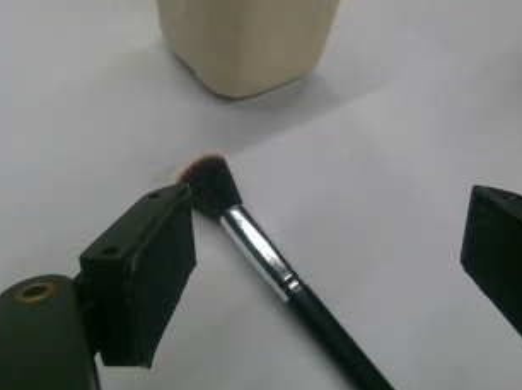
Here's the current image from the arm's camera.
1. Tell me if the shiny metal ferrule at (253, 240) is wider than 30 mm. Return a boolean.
False
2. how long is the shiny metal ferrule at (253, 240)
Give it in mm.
46 mm.
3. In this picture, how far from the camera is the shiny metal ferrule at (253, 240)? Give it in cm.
15.8 cm.
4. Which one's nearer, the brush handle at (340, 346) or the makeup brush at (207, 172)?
The brush handle.
